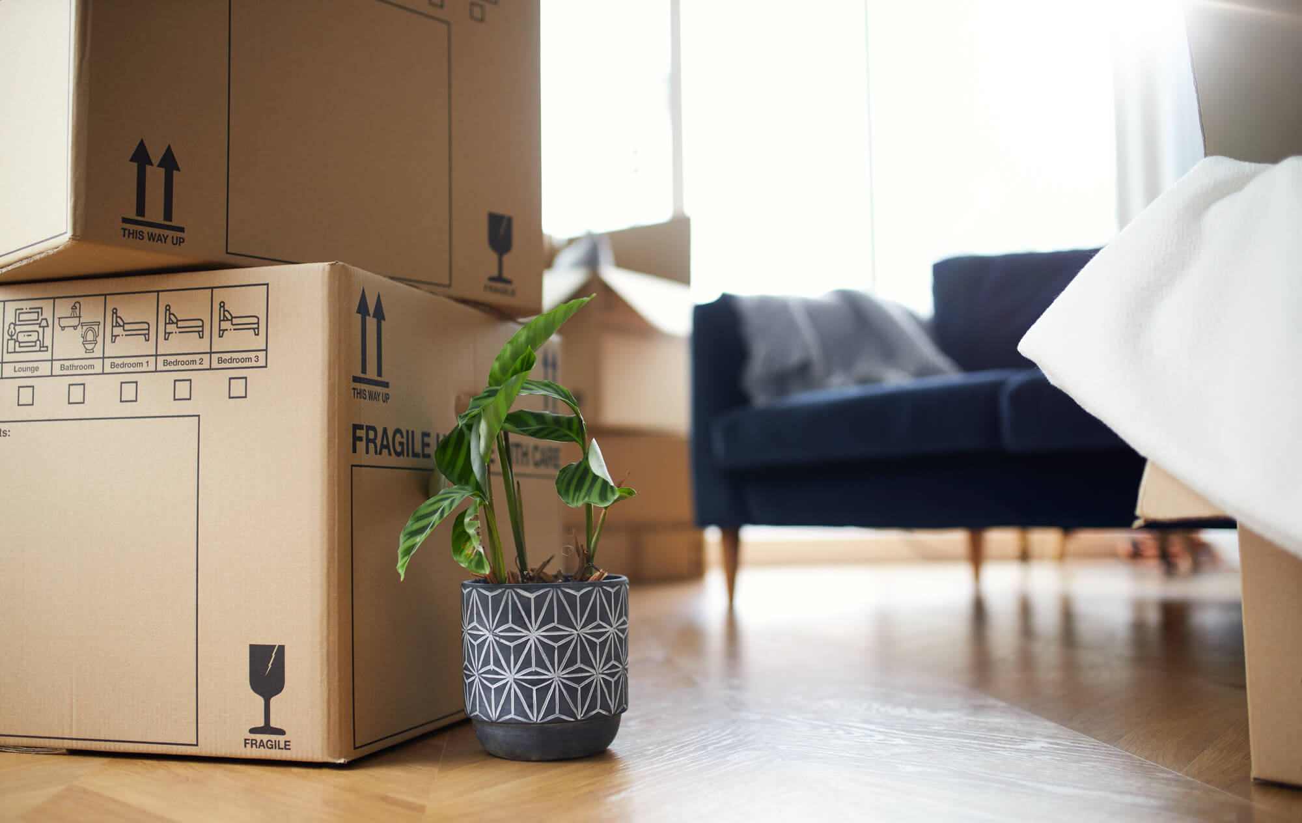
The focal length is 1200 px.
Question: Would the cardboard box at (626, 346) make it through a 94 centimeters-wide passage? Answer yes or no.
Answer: Yes

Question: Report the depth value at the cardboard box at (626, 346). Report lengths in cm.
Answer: It's 346.6 centimeters away.

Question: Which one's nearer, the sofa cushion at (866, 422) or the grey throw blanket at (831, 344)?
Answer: The sofa cushion, I think.

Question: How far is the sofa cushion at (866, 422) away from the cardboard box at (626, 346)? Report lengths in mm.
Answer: ~1094 millimeters

